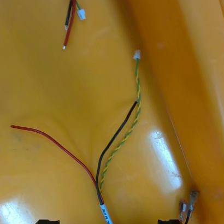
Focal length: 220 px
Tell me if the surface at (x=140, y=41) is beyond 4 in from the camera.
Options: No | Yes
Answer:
Yes
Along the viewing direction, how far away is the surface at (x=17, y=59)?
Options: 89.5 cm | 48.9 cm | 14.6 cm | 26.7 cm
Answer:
14.6 cm
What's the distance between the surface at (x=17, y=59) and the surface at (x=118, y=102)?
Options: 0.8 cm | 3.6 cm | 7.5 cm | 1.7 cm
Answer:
7.5 cm
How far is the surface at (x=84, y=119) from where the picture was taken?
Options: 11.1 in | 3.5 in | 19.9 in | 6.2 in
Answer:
6.2 in
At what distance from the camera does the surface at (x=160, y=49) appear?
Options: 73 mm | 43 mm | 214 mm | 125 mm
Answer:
125 mm
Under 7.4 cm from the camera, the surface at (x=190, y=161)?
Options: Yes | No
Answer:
No
